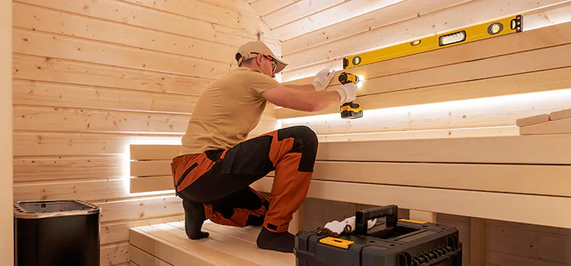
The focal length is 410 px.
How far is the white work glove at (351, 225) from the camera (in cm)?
135.6
